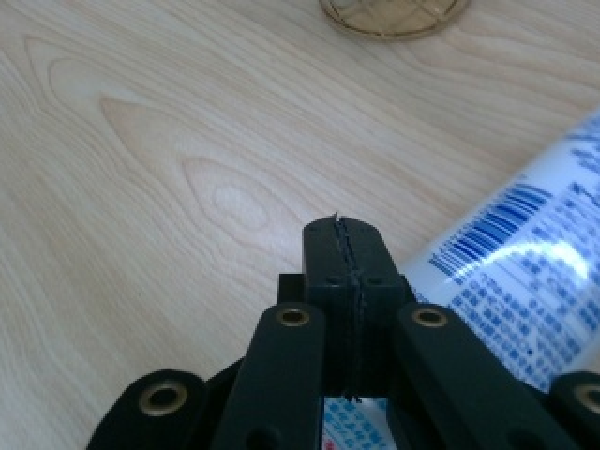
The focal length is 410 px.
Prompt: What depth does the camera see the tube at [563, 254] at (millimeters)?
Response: 91 millimeters

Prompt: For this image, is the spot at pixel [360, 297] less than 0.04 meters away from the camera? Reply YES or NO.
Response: NO

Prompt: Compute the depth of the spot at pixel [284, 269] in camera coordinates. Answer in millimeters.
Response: 132 millimeters

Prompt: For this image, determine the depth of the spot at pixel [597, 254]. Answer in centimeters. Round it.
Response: 9 centimeters

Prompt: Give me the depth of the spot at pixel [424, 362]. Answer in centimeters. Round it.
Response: 6 centimeters

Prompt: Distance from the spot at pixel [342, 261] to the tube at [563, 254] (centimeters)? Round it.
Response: 5 centimeters

